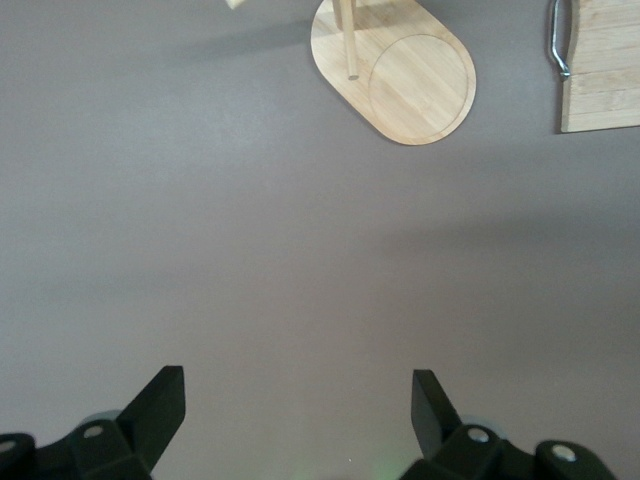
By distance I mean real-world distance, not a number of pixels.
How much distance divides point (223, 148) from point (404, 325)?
355mm

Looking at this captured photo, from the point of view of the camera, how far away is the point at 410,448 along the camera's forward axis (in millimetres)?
621

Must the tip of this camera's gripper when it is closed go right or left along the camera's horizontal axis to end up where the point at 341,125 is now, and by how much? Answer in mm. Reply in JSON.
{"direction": "right", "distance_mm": 34}

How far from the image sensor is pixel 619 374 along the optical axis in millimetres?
561

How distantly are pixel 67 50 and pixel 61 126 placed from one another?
9.7 centimetres

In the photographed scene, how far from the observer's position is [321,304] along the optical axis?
0.566 metres

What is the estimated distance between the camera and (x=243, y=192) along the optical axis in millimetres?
530

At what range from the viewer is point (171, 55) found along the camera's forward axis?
490 mm

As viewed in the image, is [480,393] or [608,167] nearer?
[608,167]

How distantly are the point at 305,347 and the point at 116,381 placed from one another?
1.054ft

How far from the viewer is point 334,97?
0.490 m

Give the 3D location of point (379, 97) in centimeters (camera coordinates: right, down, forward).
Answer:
(7.0, -18.2, 48.0)

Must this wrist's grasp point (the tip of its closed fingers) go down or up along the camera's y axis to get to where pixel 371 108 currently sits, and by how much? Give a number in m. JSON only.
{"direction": "up", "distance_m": 0.232}

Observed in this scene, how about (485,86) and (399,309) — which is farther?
(399,309)

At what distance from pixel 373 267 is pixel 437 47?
0.946 ft

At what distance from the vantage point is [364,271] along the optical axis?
0.548 metres

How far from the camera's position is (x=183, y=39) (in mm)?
484

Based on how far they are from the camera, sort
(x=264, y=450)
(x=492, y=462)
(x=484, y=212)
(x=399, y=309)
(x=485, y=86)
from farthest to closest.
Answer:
(x=264, y=450), (x=399, y=309), (x=484, y=212), (x=485, y=86), (x=492, y=462)

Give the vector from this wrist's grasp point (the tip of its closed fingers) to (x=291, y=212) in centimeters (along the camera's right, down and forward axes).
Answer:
(-3.3, -10.6, 36.8)

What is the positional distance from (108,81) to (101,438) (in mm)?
530

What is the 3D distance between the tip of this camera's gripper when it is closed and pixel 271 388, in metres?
0.481

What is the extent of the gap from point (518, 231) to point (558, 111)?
156mm

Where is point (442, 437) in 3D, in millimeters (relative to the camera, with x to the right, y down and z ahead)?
(35, 57, 114)

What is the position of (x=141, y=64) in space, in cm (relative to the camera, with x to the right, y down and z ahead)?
(-23.4, -23.2, 49.5)

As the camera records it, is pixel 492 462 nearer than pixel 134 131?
Yes

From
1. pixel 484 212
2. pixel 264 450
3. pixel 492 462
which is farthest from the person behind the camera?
pixel 264 450

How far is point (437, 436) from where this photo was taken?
11.7 cm
